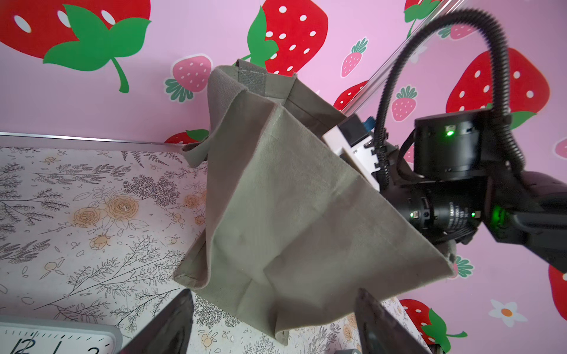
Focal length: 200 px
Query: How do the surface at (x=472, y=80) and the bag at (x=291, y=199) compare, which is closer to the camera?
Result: bag at (x=291, y=199)
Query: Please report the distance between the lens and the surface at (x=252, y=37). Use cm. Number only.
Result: 34.8
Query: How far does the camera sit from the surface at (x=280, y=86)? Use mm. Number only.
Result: 253
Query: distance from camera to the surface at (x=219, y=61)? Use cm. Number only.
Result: 35.2
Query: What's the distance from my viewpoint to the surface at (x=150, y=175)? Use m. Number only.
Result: 0.359
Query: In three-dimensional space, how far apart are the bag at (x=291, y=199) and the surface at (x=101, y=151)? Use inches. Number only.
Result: 13.3
